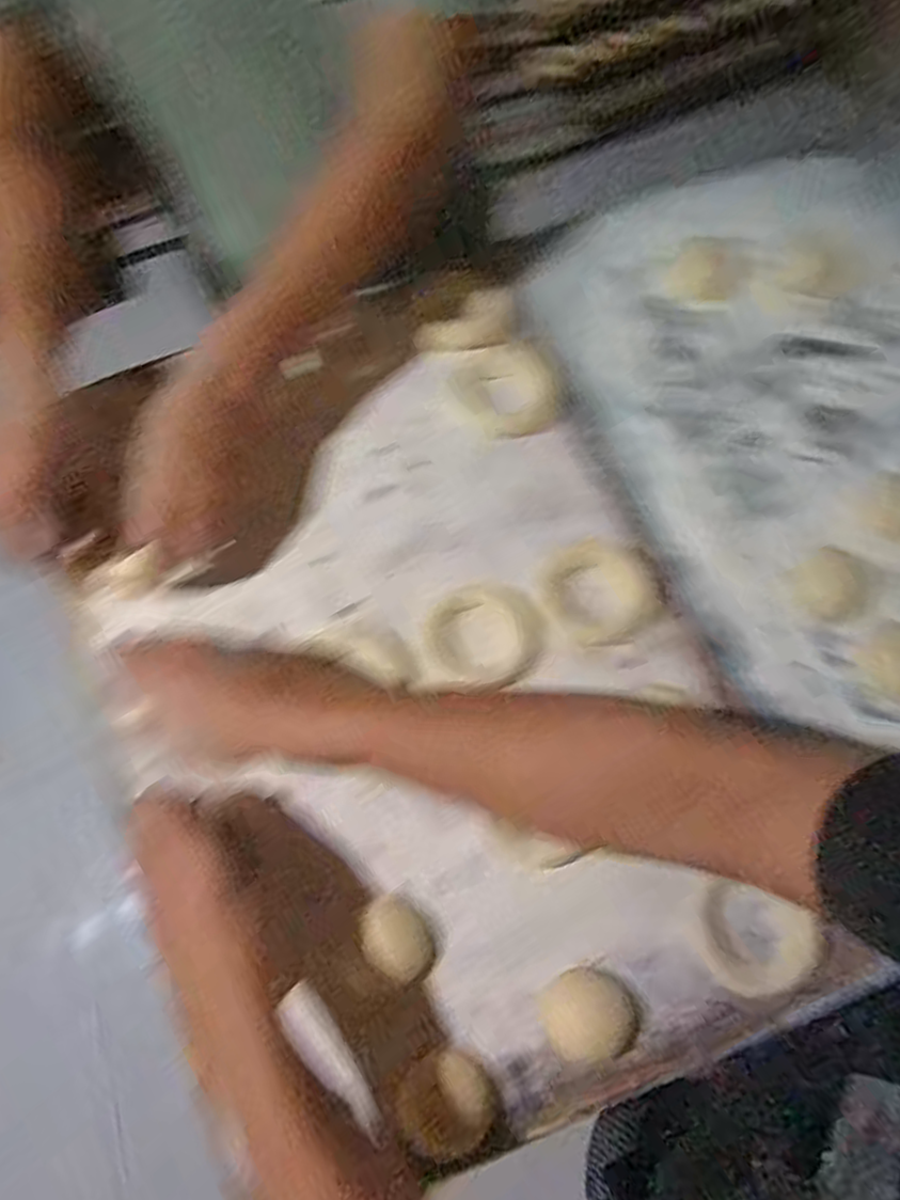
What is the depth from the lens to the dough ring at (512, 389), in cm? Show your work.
Edge pixels: (448, 390), (562, 390)
Physical span across the line of sight ≈ 9.0 cm
Span in the image = 562 - 448 = 114 px
Focal length ≈ 760 px
Depth = focal length · physical span / span in the image = 760 · 9.0 / 114 = 60.0 cm
